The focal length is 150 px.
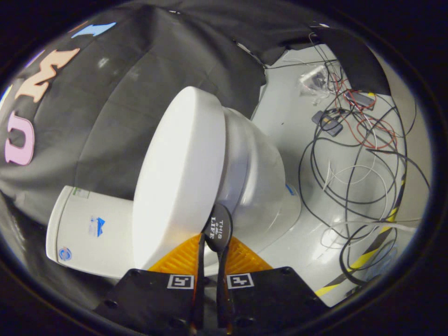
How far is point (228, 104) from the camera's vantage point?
0.706m

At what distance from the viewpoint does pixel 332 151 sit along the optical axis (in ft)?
1.287

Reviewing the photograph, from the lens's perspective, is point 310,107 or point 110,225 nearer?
point 110,225

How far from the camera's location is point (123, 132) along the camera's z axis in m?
0.529

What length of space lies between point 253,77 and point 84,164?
1.003 metres

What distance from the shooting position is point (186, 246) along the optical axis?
103mm

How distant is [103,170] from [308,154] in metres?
0.823

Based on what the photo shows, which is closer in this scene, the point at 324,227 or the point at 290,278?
the point at 290,278

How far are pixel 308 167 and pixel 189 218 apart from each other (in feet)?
1.503

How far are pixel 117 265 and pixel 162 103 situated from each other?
0.700 m

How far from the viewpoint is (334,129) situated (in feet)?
1.269

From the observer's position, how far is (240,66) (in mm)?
674

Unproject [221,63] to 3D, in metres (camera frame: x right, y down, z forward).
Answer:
(0.004, -0.627, 0.616)

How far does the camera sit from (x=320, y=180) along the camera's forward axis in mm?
403

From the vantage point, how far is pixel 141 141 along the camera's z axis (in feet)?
1.922

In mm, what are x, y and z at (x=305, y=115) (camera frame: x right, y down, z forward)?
(325, -240, 513)

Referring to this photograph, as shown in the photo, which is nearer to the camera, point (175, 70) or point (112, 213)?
point (112, 213)
